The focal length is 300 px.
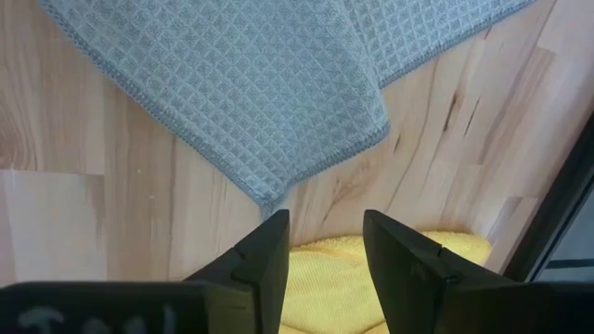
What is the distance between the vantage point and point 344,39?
15.5 cm

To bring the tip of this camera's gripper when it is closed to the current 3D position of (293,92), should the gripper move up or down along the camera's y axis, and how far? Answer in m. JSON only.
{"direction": "up", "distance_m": 0.060}

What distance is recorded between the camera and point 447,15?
0.180 meters

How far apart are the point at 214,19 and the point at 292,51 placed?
0.041m

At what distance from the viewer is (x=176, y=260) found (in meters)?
0.193

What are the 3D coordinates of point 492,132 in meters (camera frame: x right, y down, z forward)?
(0.148, -0.028, 0.229)

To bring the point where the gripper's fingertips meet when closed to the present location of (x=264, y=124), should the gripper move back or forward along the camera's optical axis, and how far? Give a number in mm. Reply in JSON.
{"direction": "forward", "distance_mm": 60}

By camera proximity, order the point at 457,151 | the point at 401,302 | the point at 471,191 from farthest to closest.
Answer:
1. the point at 471,191
2. the point at 457,151
3. the point at 401,302

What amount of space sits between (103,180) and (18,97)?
51 mm

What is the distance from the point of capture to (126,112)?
0.496 ft

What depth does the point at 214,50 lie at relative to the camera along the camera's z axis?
0.495 feet

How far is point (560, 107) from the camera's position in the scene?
23.9cm

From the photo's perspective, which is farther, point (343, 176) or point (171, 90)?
point (343, 176)

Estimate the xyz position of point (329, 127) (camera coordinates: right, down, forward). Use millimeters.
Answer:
(18, -23, 170)

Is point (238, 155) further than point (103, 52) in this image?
Yes

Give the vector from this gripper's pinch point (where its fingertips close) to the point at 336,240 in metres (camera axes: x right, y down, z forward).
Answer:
(0.017, 0.035, 0.114)

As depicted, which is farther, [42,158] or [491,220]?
[491,220]

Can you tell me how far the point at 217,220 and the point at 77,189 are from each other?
77 millimetres

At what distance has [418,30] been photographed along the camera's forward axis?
17.8 centimetres

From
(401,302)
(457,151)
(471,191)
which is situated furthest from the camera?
(471,191)

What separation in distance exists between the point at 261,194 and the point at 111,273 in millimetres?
104

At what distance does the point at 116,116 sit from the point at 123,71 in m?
0.023

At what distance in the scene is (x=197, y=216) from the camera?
18.5 cm

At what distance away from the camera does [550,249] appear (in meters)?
0.284

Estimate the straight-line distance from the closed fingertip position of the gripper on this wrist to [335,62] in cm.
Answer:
8.6

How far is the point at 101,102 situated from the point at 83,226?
2.85 inches

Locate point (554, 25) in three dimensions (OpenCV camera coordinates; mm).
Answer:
(176, -99, 206)
